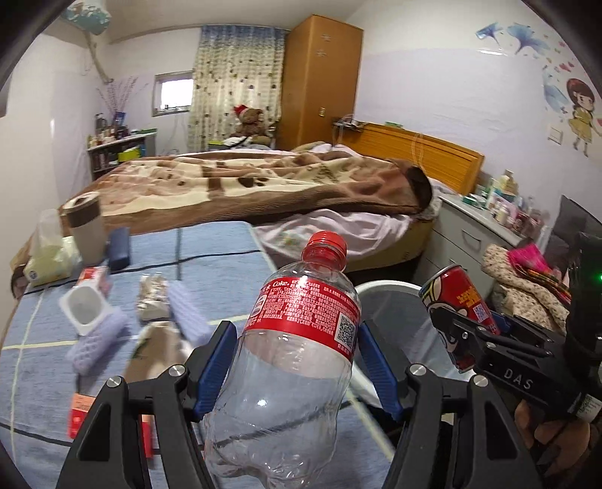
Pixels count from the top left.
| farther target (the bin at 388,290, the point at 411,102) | The point at 411,102. |
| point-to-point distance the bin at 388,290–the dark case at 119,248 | 51.2 cm. |
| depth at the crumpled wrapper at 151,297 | 26.9 cm. |
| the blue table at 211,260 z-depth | 38.9 cm. |
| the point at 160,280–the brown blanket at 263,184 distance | 72.7 cm. |
